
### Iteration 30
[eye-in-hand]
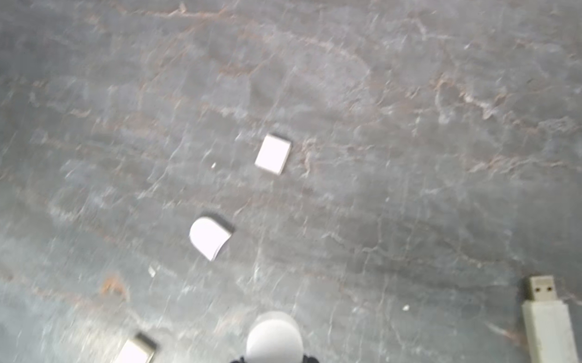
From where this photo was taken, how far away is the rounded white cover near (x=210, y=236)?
0.179m.
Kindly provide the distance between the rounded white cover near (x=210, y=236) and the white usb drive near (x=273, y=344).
0.102m.

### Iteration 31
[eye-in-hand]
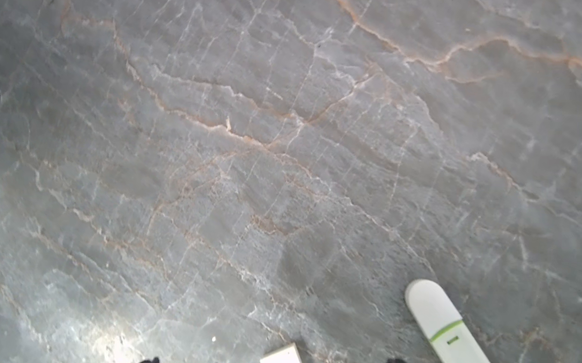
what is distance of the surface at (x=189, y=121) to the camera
0.177m.
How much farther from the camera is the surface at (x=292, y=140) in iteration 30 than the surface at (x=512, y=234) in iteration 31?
0.042m.
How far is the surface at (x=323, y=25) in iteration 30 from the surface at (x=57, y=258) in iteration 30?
0.222m.

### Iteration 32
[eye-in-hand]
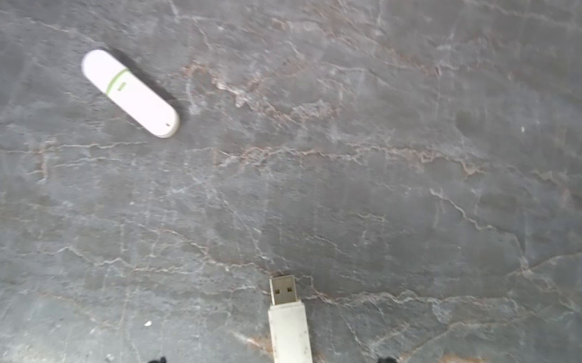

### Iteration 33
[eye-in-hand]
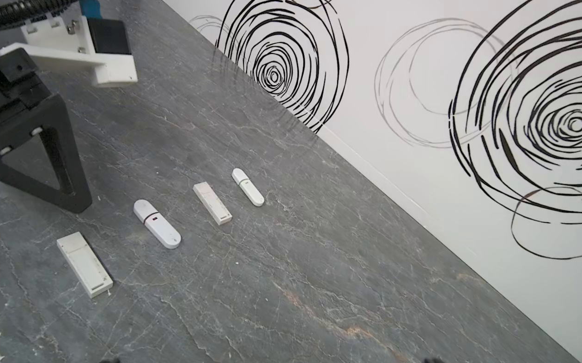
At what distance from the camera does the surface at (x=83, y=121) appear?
0.351m.
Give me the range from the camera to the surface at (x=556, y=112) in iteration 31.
0.164m.
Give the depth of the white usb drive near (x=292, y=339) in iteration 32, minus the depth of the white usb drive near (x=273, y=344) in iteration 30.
0.056m.
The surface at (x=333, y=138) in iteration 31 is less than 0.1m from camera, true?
Nope.
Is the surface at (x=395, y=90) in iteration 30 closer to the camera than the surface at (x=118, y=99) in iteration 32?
Nope.
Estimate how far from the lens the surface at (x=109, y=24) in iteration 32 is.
0.174m.
